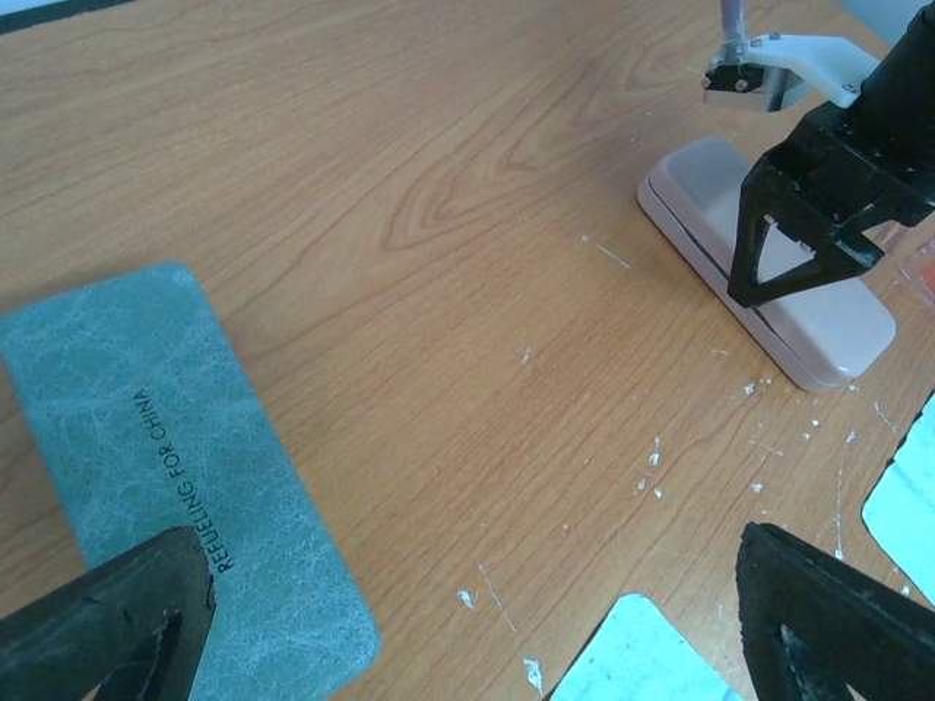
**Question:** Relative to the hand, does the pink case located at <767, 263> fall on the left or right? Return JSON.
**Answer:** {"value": "right"}

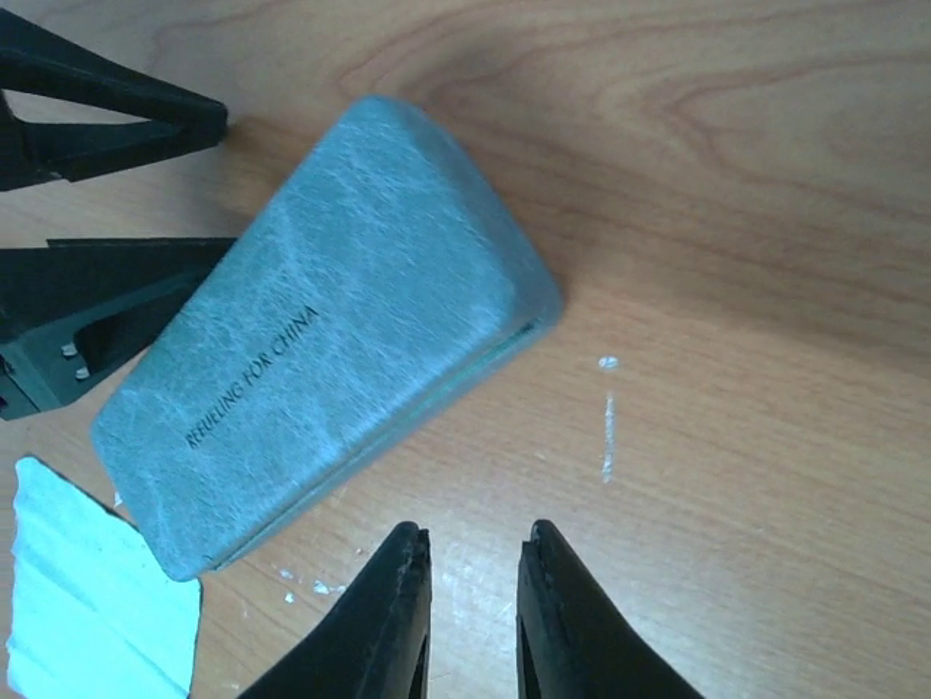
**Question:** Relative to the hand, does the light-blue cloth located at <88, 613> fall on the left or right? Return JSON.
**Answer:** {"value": "left"}

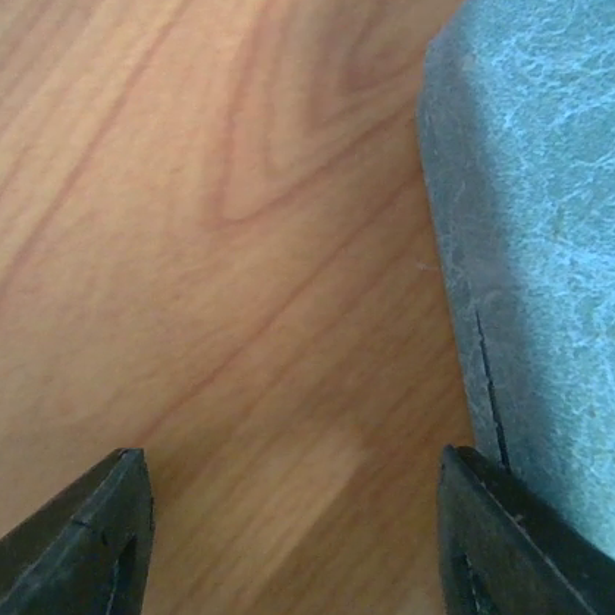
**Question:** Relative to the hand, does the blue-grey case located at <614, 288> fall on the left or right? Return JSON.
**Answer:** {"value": "right"}

